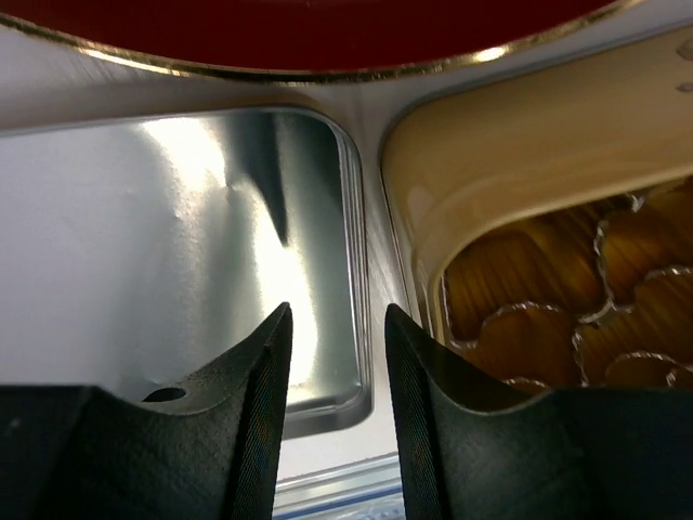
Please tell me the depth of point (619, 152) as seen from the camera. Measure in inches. 3.4 inches
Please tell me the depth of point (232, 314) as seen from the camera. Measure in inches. 6.8 inches
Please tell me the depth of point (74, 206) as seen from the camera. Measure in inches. 5.1 inches
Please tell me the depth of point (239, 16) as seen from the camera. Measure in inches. 3.7 inches
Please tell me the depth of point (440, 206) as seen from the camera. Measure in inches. 3.7 inches
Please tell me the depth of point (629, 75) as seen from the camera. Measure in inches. 4.2 inches
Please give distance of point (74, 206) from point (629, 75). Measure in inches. 6.3 inches
